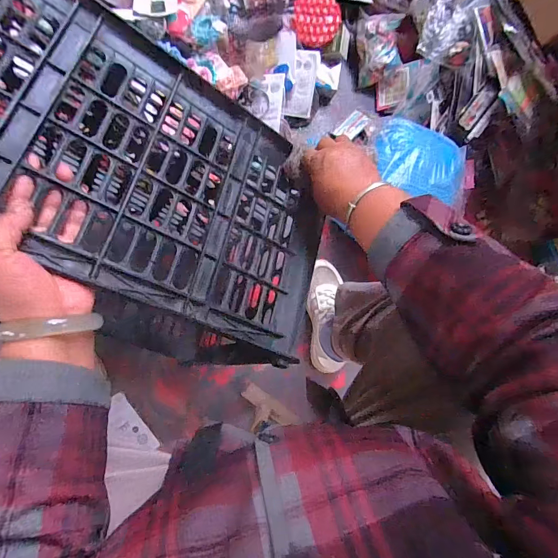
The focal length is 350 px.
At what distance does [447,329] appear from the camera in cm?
30.0

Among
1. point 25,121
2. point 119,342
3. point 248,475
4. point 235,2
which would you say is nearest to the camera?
point 248,475

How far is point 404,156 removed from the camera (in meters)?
0.674

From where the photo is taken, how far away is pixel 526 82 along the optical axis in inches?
29.98

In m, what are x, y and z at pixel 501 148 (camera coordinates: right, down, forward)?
(0.482, -0.280, 0.803)

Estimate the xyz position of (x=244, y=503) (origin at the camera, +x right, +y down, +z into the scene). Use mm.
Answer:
(-22, 141, 211)

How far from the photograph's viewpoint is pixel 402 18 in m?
0.828

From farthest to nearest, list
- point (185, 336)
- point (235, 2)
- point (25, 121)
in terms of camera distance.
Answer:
point (235, 2) > point (185, 336) > point (25, 121)

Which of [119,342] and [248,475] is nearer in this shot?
[248,475]

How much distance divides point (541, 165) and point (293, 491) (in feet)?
3.472

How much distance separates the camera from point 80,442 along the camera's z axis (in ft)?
0.835

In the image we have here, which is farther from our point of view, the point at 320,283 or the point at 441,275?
the point at 320,283

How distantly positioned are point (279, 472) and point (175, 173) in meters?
0.304

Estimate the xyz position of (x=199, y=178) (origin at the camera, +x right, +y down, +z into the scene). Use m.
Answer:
(-0.089, -0.109, 0.391)

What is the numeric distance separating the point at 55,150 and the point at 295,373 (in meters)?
0.623

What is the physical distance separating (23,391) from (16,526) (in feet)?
0.278

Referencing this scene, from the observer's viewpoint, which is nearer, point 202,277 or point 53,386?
point 53,386

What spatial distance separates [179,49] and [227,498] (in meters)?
0.735

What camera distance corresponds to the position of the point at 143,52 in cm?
38.5

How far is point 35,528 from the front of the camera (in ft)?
0.712

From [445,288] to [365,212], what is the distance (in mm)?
111

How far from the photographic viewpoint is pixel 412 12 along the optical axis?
826 mm

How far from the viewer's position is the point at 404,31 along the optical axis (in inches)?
33.23
